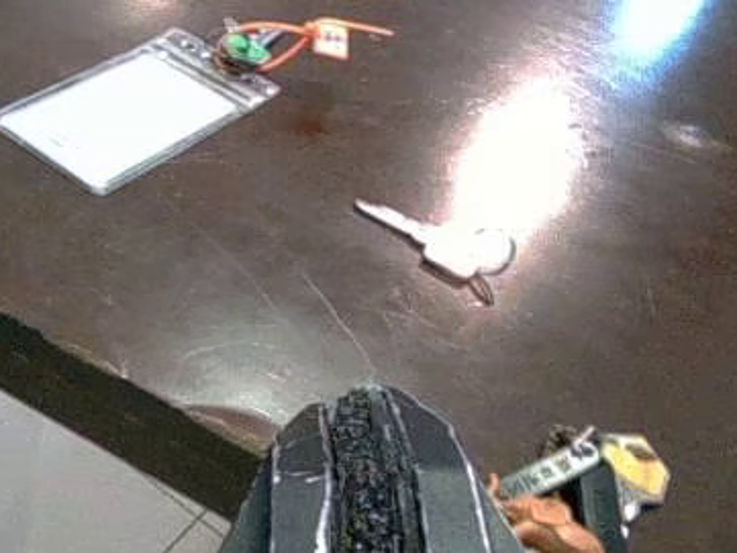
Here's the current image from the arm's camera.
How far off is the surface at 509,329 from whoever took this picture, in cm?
The camera is separated from the surface at 509,329 by 28.9 cm.
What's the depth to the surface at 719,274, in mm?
Relative to the camera, the surface at 719,274 sits at a depth of 340 mm.
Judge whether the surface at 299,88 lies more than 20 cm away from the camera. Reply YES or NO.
YES.
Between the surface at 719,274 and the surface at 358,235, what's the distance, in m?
The real-world distance between the surface at 719,274 and the surface at 358,235 is approximately 0.144 m.
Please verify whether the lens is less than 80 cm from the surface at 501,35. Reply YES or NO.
YES.
